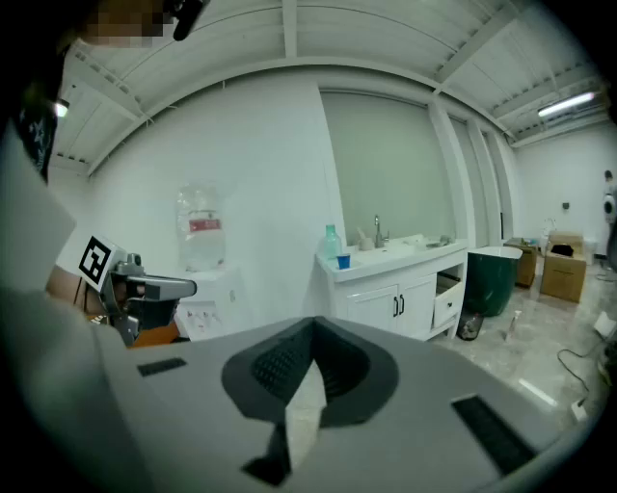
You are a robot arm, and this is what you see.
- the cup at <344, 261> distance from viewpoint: 0.68 m
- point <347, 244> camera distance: 1.30 m
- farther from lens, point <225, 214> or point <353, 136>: point <353, 136>
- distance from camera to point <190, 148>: 1.01 m
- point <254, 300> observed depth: 1.14 m
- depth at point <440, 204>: 1.42 m
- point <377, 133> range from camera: 1.29 m
